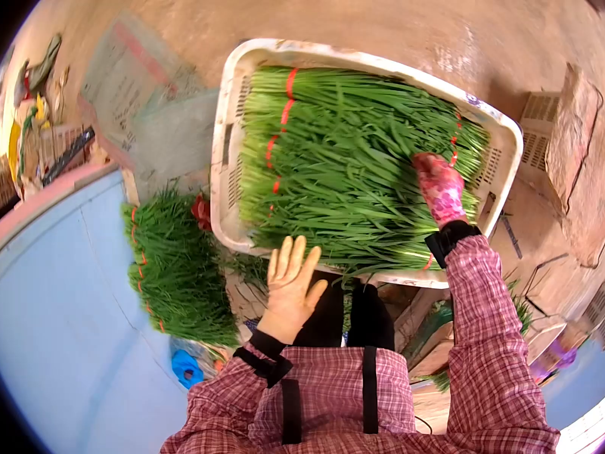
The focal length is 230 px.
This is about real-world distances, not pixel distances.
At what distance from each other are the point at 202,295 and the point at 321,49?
1.053 metres

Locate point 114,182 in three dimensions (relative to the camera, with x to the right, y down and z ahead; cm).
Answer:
(-86.7, -18.7, 79.6)

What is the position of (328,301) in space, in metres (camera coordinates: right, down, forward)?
(0.074, 0.223, 0.669)

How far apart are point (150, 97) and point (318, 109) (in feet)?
2.177

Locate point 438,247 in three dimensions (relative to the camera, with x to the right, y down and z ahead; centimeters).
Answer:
(23.4, 3.8, 35.4)

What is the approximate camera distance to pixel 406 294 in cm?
99.1

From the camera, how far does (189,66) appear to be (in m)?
0.611

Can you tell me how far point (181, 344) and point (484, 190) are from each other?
1767 millimetres

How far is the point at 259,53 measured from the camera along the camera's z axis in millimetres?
379

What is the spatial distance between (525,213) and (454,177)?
904 millimetres

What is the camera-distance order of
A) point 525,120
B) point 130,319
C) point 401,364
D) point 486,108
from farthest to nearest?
point 130,319
point 525,120
point 401,364
point 486,108

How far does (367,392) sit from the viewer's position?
1.146 feet

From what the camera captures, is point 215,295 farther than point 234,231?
Yes

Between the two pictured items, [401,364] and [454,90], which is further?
[401,364]

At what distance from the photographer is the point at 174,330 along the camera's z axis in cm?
99.5

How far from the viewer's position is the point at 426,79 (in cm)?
32.0

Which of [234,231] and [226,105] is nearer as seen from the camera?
[226,105]

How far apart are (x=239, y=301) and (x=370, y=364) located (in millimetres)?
848

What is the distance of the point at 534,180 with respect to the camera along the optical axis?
47.5cm

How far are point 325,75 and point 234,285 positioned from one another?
0.961m

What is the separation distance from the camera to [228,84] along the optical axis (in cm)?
37.3

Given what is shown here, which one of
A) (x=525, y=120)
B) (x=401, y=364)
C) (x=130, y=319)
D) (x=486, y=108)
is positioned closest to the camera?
(x=486, y=108)

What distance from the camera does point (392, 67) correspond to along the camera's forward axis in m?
0.321
